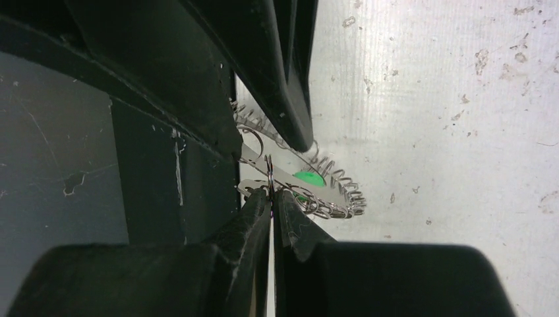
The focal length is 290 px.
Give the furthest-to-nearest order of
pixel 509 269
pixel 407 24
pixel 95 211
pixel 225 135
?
pixel 95 211
pixel 509 269
pixel 407 24
pixel 225 135

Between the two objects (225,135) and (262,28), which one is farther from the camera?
(225,135)

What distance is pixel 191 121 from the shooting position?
10.2 cm

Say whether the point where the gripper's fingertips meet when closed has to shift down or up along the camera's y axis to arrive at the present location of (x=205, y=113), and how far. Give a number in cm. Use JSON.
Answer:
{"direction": "up", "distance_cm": 3.4}

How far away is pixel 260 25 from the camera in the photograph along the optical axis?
67 mm

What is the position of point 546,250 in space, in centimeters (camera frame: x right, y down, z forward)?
(26.7, 9.2, 28.1)

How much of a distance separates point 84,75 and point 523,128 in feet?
1.097

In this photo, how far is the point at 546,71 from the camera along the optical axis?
24.9 cm

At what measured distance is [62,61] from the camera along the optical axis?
75 millimetres

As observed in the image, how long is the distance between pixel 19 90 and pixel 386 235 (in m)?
0.426

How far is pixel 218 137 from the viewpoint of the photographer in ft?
0.383

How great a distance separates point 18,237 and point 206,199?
25.3cm

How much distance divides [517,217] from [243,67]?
0.327 metres

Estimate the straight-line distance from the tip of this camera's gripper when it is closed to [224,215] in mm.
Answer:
178

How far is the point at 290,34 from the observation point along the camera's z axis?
9.3 cm

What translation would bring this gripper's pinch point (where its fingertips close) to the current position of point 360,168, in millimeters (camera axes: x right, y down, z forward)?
(86, -7, 136)

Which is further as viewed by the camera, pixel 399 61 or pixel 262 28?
pixel 399 61

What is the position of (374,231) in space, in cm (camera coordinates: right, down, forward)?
(10.1, 7.6, 29.7)

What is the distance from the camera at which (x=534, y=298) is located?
29.3cm

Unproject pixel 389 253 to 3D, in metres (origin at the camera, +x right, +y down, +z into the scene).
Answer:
(0.013, 0.011, 0.033)

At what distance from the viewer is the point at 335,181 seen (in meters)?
0.288

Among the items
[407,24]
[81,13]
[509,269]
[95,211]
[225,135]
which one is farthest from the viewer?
[95,211]

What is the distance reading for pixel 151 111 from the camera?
98 mm

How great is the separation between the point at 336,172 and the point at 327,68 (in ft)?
0.331

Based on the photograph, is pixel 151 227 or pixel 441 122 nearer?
pixel 441 122

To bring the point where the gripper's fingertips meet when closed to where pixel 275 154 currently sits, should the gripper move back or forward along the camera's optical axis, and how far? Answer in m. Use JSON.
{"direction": "forward", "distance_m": 0.131}

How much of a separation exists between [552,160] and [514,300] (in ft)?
0.492
